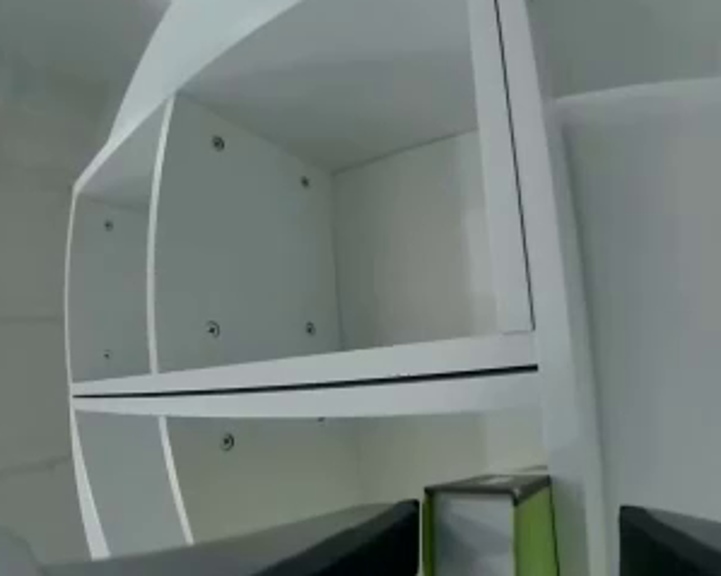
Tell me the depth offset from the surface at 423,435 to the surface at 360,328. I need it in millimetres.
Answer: approximately 68mm
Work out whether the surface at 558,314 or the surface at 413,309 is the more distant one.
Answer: the surface at 413,309
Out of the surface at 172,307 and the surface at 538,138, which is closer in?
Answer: the surface at 538,138
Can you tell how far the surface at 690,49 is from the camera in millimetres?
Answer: approximately 232mm
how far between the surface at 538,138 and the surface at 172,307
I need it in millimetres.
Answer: approximately 319mm
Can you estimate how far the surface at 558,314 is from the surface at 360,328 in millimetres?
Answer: approximately 370mm
